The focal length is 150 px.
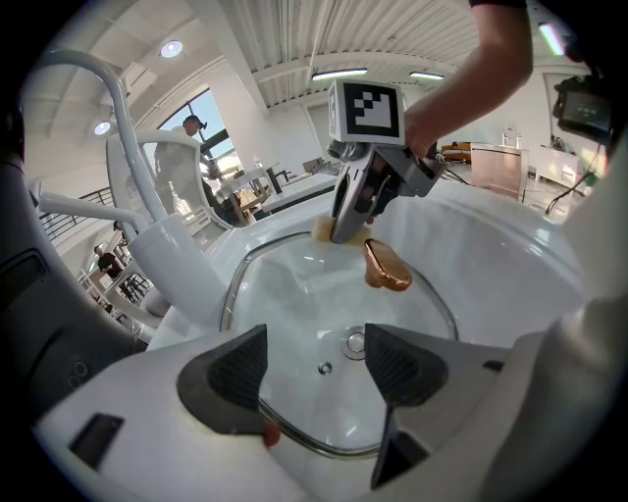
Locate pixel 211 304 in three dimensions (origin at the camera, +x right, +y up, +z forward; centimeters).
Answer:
(-9.7, -5.1, 11.4)

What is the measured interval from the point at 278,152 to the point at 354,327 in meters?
4.824

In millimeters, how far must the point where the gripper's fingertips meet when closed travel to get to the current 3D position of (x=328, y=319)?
178

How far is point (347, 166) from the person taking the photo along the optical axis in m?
0.175

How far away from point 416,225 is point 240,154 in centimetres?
490.6

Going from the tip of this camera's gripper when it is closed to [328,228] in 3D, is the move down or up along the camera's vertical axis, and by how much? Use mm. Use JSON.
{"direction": "up", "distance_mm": 82}

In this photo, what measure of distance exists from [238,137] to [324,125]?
2543 millimetres

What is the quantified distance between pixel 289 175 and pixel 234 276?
4.790m

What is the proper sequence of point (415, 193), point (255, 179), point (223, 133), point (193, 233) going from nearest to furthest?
point (415, 193) < point (193, 233) < point (255, 179) < point (223, 133)

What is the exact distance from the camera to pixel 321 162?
4.231 meters

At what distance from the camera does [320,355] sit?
0.704 ft

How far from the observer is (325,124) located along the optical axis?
3.648m

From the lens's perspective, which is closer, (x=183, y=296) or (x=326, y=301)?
(x=183, y=296)

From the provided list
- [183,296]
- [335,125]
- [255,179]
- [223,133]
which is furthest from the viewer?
[223,133]

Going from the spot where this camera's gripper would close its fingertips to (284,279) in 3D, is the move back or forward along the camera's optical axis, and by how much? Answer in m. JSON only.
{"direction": "forward", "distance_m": 0.147}

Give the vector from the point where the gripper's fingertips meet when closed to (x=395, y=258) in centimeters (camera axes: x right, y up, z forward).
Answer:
(6.5, 4.5, 1.4)

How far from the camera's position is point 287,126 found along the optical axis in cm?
345.4

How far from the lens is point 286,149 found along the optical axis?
381.1 centimetres

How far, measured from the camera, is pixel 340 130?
106 millimetres

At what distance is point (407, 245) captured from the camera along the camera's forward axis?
0.900 ft

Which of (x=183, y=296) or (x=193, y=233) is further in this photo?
(x=193, y=233)

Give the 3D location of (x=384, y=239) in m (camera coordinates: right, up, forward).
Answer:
(0.158, 0.023, 0.323)

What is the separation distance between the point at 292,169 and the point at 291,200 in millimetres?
4186

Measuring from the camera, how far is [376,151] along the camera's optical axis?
118 millimetres

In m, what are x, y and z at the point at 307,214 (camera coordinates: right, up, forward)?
(-0.020, 0.080, 0.323)

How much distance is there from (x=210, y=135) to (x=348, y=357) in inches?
223.28

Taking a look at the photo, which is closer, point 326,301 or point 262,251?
point 262,251
